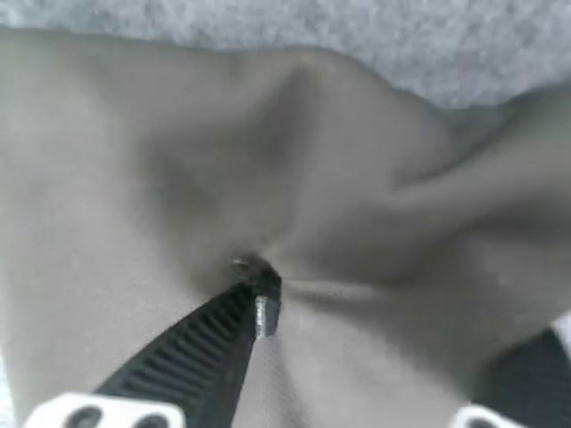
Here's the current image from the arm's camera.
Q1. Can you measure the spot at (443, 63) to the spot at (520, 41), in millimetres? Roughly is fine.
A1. 16

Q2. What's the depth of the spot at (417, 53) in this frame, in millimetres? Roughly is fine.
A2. 87

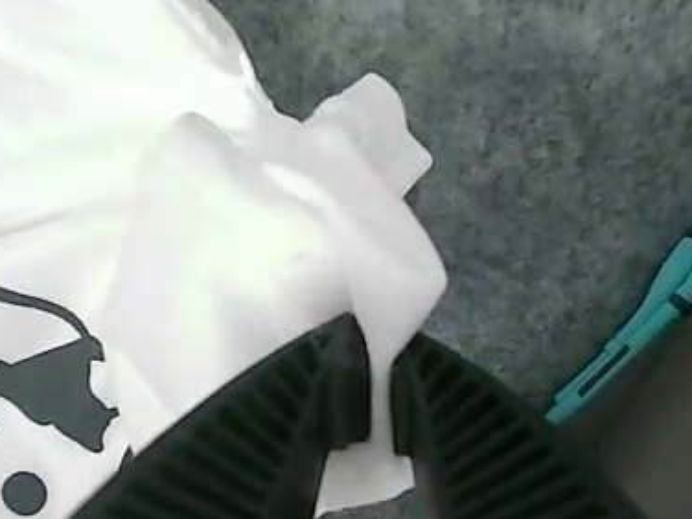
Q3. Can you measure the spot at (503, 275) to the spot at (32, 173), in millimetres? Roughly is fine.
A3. 117

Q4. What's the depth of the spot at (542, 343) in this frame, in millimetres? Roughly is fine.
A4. 229

